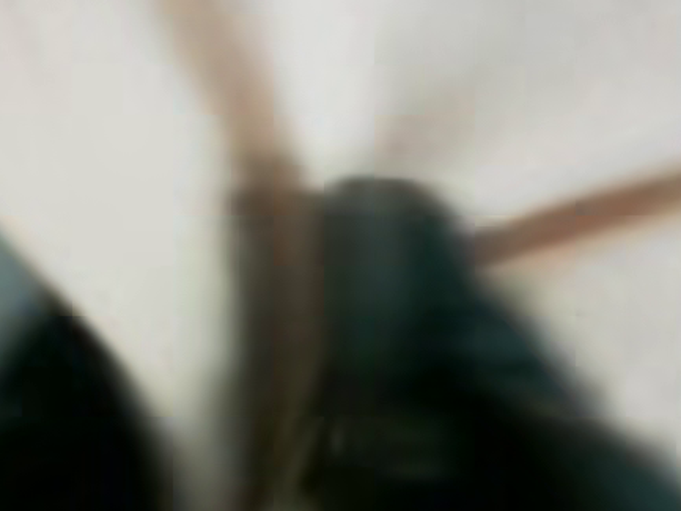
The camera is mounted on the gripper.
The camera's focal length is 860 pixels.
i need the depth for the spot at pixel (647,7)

Approximately 0.121 m.

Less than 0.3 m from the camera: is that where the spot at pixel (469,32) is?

Yep.

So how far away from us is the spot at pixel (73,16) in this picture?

Approximately 0.103 m.

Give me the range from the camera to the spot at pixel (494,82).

Approximately 0.117 m.

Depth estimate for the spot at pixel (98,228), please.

Approximately 0.104 m.

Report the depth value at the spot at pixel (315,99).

Approximately 0.110 m.

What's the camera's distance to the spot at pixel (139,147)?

Approximately 0.106 m.

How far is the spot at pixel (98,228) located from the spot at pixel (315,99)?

Approximately 0.032 m.

